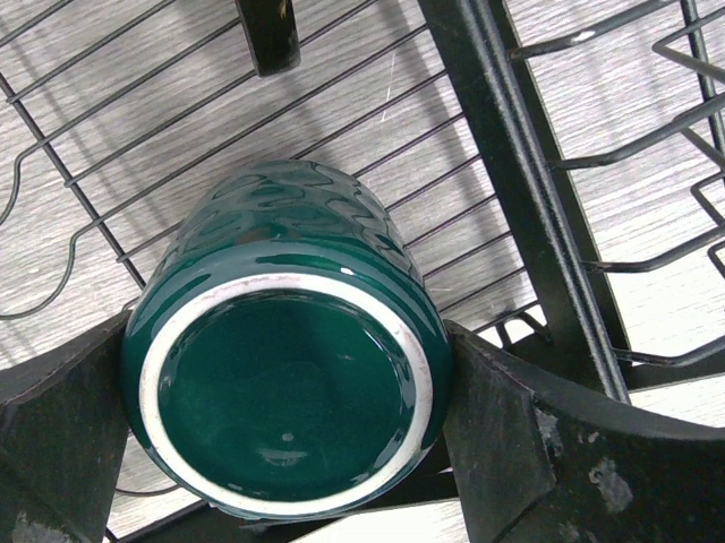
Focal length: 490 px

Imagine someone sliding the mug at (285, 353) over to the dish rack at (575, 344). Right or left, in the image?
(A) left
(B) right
(B) right

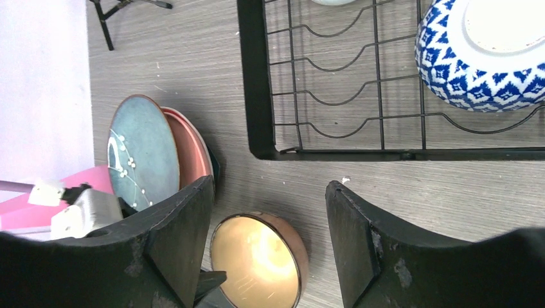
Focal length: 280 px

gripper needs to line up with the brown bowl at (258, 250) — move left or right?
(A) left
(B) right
(A) left

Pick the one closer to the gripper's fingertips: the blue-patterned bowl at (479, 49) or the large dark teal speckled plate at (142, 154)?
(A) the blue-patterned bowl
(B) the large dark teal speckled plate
(A) the blue-patterned bowl

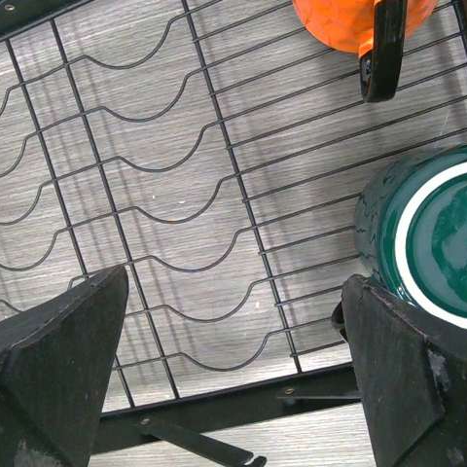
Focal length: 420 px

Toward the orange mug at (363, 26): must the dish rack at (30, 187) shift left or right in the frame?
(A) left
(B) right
(B) right

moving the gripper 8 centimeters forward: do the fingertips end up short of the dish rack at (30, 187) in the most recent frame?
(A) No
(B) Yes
(B) Yes

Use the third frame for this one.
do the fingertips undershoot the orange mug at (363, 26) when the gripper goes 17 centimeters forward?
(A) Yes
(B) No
(B) No

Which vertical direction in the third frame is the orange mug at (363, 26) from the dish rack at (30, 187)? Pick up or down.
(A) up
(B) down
(A) up

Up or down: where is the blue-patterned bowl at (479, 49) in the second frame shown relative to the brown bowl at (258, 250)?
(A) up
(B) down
(A) up

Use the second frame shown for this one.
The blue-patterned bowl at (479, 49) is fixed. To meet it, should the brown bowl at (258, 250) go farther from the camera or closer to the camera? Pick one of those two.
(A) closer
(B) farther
(A) closer

